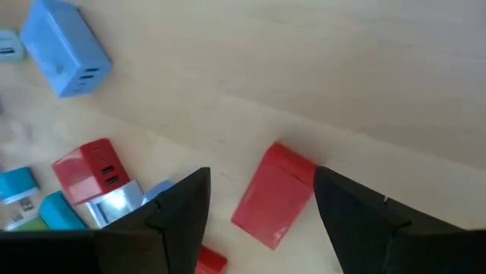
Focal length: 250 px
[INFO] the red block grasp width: 1.3 inches
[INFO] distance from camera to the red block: 5.8 inches
